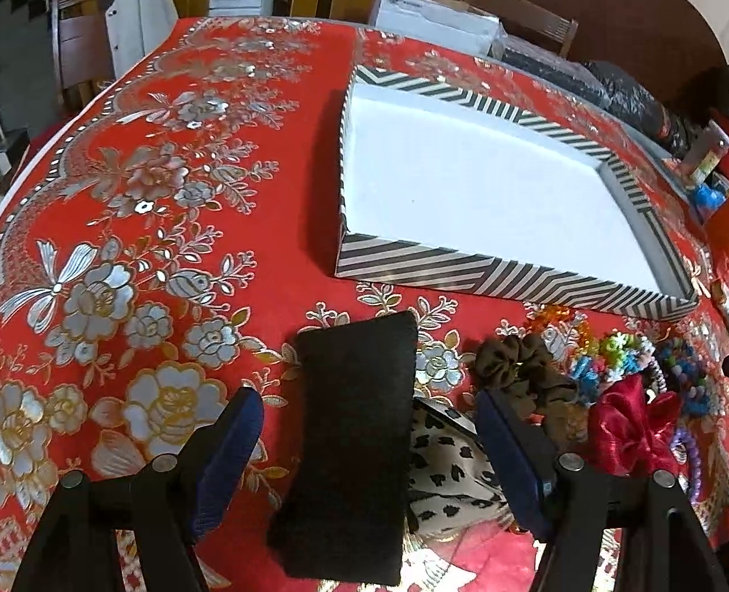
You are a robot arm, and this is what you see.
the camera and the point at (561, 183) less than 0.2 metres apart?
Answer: no
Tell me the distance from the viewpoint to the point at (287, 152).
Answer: 24.7 centimetres
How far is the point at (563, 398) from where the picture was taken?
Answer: 14.8 centimetres
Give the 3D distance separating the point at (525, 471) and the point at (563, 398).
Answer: 10.4 centimetres
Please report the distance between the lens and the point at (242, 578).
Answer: 10.3 centimetres
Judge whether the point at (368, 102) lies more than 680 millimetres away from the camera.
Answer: no
